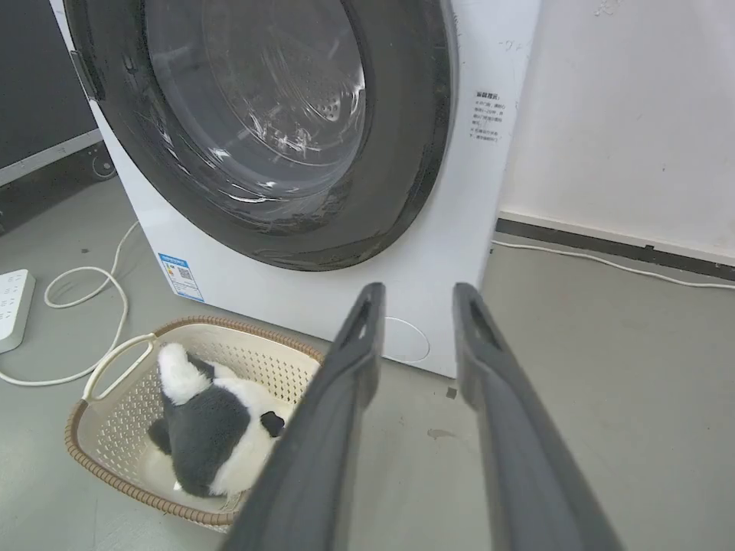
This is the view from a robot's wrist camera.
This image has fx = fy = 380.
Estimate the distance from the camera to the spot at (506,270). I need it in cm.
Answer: approx. 91.5 cm
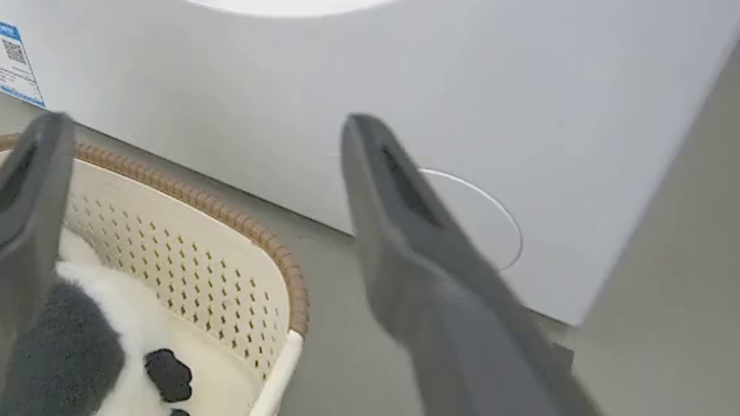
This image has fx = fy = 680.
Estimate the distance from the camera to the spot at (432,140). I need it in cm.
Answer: approx. 47.7 cm
